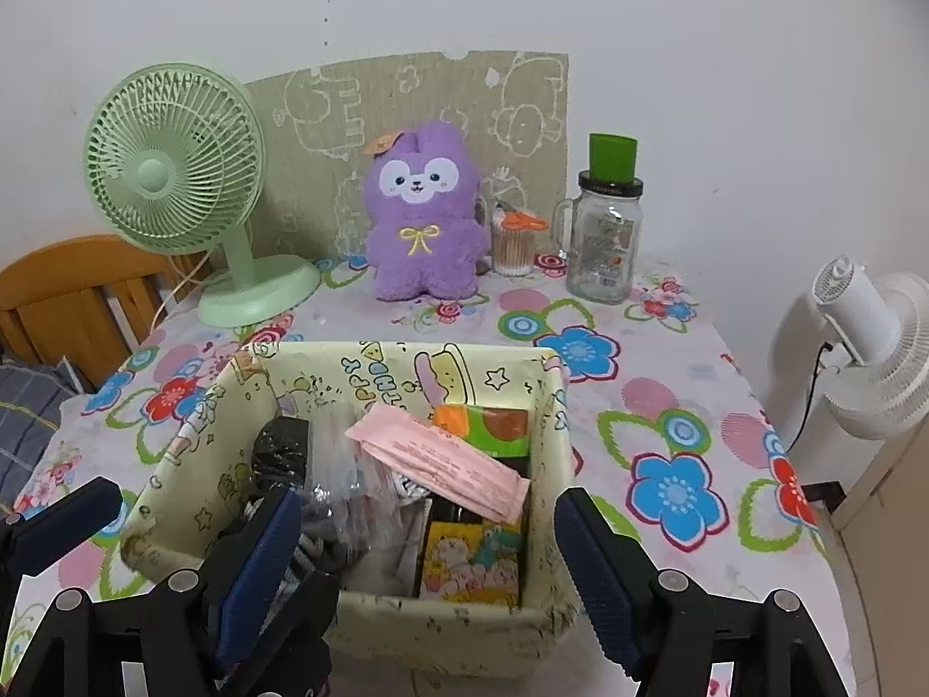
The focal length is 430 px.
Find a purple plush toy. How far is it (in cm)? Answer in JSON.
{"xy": [424, 244], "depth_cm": 44.6}
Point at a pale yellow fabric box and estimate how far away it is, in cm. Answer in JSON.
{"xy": [193, 495], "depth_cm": 19.8}
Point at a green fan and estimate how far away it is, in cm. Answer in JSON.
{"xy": [173, 166], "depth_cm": 31.3}
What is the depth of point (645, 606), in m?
0.066
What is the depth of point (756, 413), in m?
0.301
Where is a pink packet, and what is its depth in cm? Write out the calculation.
Pixel: (428, 454)
Opposite edges: (363, 418), (522, 507)
Size in pixels = √((522 − 363)² + (507 − 418)²) = 182 px
True size ≈ 9.1 cm
Distance = focal length × true size ÷ size in pixels = 430 × 9.1 ÷ 182 = 21.5 cm
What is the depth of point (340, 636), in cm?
15.2
